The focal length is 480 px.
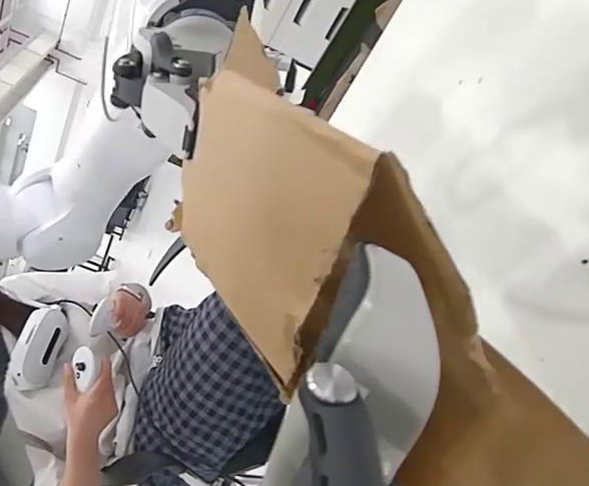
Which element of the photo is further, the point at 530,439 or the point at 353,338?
the point at 530,439

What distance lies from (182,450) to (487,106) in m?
0.677

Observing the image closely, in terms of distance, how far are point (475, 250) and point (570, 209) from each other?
63mm

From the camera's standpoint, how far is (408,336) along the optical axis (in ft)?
0.317

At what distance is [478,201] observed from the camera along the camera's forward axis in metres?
0.357

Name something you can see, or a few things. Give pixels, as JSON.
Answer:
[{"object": "carton", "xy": [271, 206]}]

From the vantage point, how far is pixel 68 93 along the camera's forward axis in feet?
20.238

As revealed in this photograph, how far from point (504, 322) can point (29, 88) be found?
7074 millimetres

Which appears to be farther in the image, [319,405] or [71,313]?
[71,313]

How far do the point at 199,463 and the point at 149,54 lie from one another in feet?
2.430

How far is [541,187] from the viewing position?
31.7 centimetres

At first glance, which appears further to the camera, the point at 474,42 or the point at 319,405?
the point at 474,42

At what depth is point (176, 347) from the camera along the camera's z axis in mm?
788

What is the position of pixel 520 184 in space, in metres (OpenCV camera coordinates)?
(0.136, -0.035, 0.332)

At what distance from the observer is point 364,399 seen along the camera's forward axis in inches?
3.43

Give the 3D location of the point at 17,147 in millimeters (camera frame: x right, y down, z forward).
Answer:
(-3697, -1318, 5807)

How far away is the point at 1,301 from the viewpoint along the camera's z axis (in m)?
0.776

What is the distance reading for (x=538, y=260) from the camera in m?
0.299
